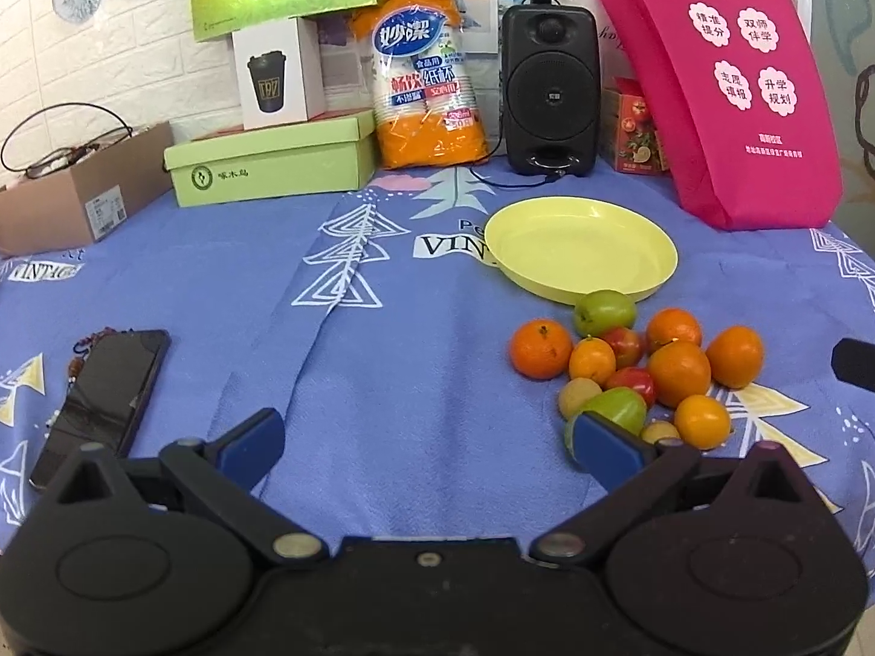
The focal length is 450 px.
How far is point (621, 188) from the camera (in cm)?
51.4
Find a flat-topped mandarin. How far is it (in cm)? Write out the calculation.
Position in the image: (541, 348)
Edges: (509, 341), (570, 357)
Size in the image = √((570 − 509)² + (357 − 341)²) = 63 px
Actual size ≈ 4.0 cm
Distance = focal length × actual size / size in the image = 450 × 4.0 / 63 = 28.6 cm
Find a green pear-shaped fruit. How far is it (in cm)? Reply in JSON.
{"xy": [621, 408], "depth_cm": 20.8}
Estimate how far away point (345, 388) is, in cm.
27.6
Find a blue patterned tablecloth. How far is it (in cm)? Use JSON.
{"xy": [410, 365], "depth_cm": 29.3}
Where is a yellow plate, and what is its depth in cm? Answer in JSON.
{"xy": [582, 250], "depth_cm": 40.8}
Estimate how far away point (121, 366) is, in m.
0.289
